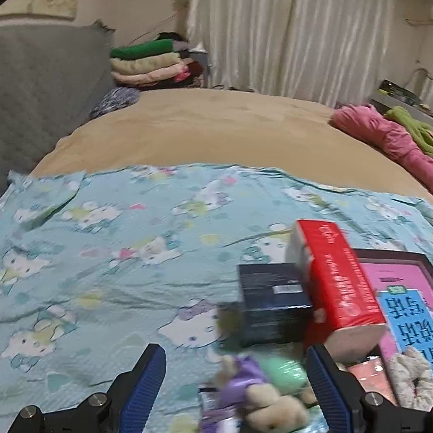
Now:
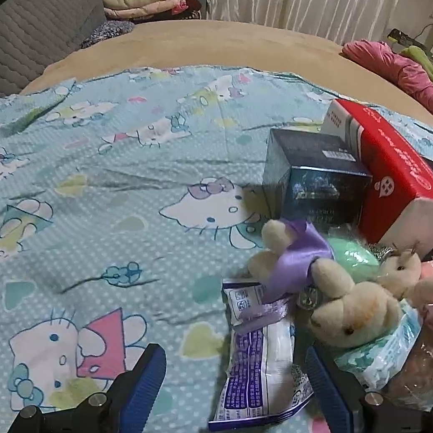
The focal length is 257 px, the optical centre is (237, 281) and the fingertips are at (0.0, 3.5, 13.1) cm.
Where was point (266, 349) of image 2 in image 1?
out of view
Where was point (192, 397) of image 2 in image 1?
out of view
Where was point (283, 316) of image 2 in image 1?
[232, 415]
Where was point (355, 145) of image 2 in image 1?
[305, 272]
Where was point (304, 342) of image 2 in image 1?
[246, 429]
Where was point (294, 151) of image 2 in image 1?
[251, 291]
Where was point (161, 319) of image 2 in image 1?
[158, 410]
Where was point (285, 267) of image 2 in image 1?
[231, 389]
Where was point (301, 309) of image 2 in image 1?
[245, 410]
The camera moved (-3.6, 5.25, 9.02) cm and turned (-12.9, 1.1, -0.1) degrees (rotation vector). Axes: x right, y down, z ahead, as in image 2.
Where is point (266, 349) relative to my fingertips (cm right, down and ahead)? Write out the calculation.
Match in image 1: out of view, so can't triangulate
Estimated depth ≈ 13.4 cm
Right of the camera ≈ 1.5 cm
Down from the camera ≈ 3.7 cm
Offset = (right, down, depth) - fingertips = (1.5, 3.7, 13.4) - (0.0, 3.5, 13.1) = (1.5, 0.2, 0.3) cm
Between the fingers? yes
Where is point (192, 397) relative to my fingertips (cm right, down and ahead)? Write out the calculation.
Match in image 1: out of view, so can't triangulate
Estimated depth ≈ 14.3 cm
Right of the camera ≈ -2.7 cm
Down from the camera ≈ 7.0 cm
Offset = (right, down, depth) - fingertips = (-2.7, 7.0, 14.3) - (0.0, 3.5, 13.1) = (-2.7, 3.5, 1.2) cm
Between the fingers? no
